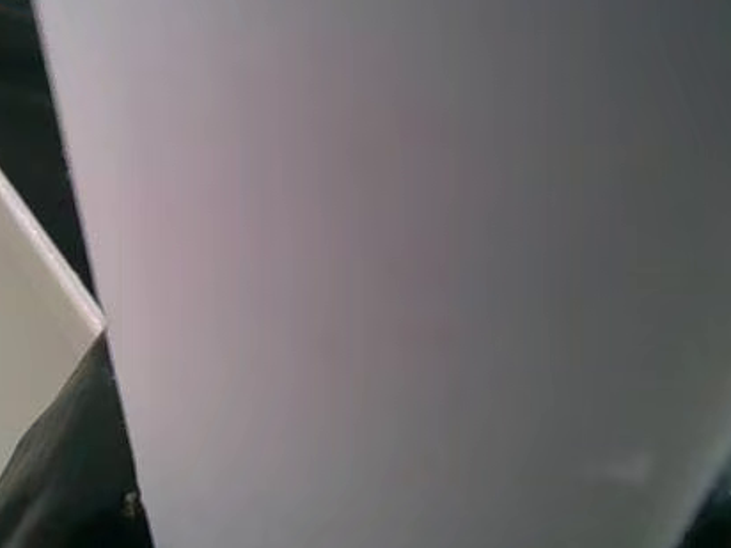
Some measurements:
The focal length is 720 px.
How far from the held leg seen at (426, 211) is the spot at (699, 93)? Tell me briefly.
About 17mm, straight-line.
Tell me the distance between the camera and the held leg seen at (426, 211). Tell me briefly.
46mm from the camera.
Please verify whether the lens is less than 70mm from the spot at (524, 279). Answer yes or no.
yes
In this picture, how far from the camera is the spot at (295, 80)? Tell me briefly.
Roughly 43mm from the viewpoint.
